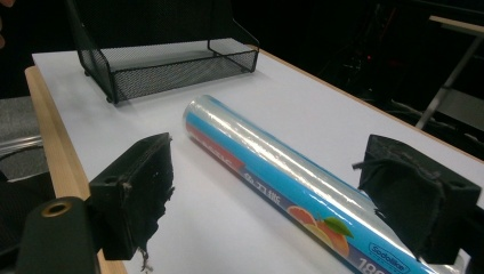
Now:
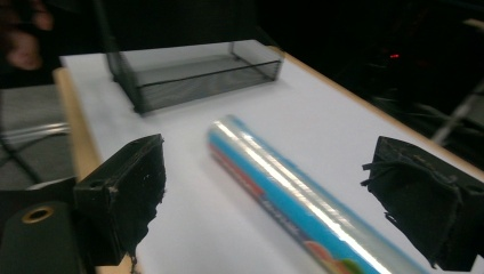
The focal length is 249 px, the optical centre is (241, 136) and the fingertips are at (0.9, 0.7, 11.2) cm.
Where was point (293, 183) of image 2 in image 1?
[277, 154]
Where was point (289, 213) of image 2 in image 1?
[272, 183]
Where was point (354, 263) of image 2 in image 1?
[338, 220]
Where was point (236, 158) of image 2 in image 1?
[215, 135]
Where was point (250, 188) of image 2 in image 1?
[230, 163]
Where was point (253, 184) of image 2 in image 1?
[233, 158]
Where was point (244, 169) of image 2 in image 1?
[224, 145]
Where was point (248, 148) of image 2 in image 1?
[227, 125]
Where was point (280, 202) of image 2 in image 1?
[262, 173]
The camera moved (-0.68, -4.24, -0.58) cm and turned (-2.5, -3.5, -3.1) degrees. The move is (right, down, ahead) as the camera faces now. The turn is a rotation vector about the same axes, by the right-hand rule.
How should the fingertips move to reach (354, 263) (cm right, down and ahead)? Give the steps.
Match in image 1: (338, 220)
Lens distortion: small
Corrected for the turn = (338, 220) rotated by (2.5, 3.5, 3.1) degrees = (350, 216)
Parallax in y = 216 - 263 = -47 px
Pixels from centre = 216 - 136 = 80 px
Depth = (focal length · move down - pixels from centre · move ahead) / parallax = (249 · (-4.24) - 80 · (-0.58)) / (-47) = (-1055.76 - (-46.4)) / (-47) = -1009.36 / (-47) = 21.5 cm
Right of the camera = (x - centre x) · depth / focal length = (354 - 241) · 21.5 / 249 = 9.8 cm
Down from the camera = (y - centre y) · depth / focal length = (263 - 136) · 21.5 / 249 = 11.0 cm
Offset = (right, down, depth) - fingertips = (9.8, 11.0, 21.5) - (0.9, 0.7, 11.2) = (8.9, 10.3, 10.3) cm
If I closed now, would that point be between the fingertips? no
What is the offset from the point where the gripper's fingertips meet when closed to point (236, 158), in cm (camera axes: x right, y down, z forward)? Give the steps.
Match in image 1: (215, 135)
Lens distortion: small
Corrected for the turn = (215, 135) rotated by (2.5, 3.5, 3.1) degrees = (231, 123)
Parallax in y = 123 - 158 = -35 px
Pixels from centre = 123 - 136 = -13 px
Depth = (focal length · move down - pixels from centre · move ahead) / parallax = (249 · (-4.24) - (-13) · (-0.58)) / (-35) = (-1055.76 - 7.54) / (-35) = -1063.3 / (-35) = 30.4 cm
Right of the camera = (x - centre x) · depth / focal length = (236 - 241) · 30.4 / 249 = -0.6 cm
Down from the camera = (y - centre y) · depth / focal length = (158 - 136) · 30.4 / 249 = 2.7 cm
Offset = (right, down, depth) - fingertips = (-0.6, 2.7, 30.4) - (0.9, 0.7, 11.2) = (-1.5, 2.0, 19.2) cm
If I closed now, would that point be between the fingertips? no
